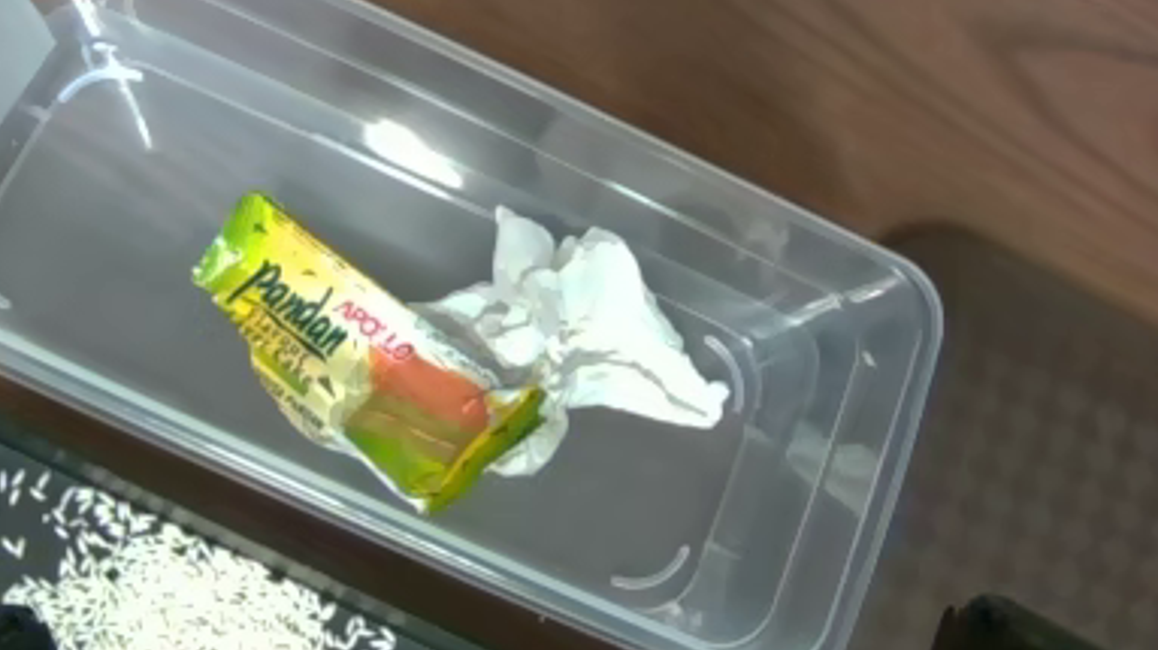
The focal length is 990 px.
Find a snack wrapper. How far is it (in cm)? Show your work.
Pixel: (355, 355)
Edge pixels: (306, 431), (397, 302)
Apparent span = √((397 - 306)² + (431 - 302)²) = 158 px
Physical span ≈ 5.4 cm
Distance = focal length · physical span / apparent span = 990 · 5.4 / 158 = 33.8 cm
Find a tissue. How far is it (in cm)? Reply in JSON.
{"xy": [582, 328], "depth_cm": 33.9}
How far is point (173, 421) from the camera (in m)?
0.289
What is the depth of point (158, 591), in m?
0.335
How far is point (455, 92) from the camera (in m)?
0.307
